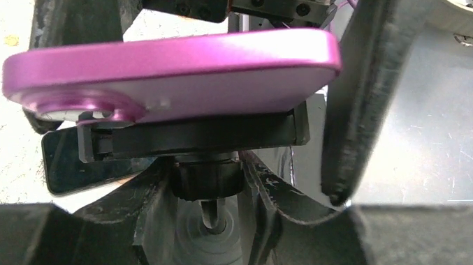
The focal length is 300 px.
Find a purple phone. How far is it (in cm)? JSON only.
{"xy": [124, 84], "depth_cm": 5.5}
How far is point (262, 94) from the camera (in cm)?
7.0
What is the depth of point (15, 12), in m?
0.402
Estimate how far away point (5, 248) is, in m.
0.031
